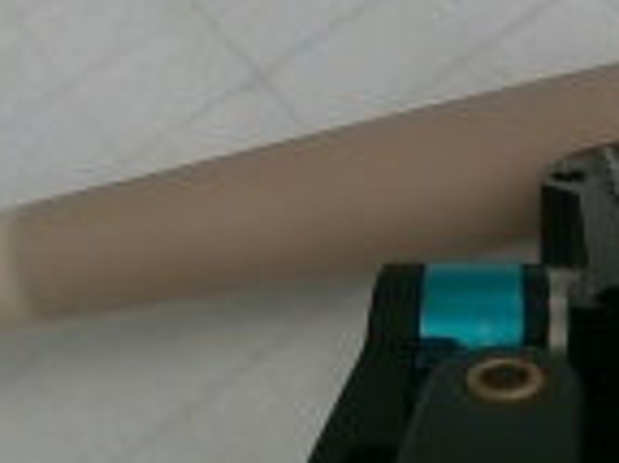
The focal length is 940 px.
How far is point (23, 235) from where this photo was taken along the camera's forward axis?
0.361 feet

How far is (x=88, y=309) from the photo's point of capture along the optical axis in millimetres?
113

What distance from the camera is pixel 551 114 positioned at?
9.5 centimetres

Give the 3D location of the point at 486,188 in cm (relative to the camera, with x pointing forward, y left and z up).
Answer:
(9.5, -1.8, 0.4)

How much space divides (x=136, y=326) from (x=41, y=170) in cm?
3.2

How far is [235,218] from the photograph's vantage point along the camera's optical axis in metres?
0.103

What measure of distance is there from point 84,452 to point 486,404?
74mm

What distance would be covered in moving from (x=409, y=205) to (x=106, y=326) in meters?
0.053

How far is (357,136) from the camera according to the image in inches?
3.97

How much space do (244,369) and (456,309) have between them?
54 mm

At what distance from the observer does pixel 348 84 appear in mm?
142

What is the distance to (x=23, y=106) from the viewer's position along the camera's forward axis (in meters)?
0.156

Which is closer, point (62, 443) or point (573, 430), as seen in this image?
point (573, 430)

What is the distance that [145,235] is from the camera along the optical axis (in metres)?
0.107

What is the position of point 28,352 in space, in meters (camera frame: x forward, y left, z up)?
(0.134, 0.035, -0.016)

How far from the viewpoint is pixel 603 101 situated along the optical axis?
0.309 feet

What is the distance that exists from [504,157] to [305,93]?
0.054 metres

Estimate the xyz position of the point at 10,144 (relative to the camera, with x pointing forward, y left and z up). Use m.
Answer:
(0.153, 0.043, 0.013)
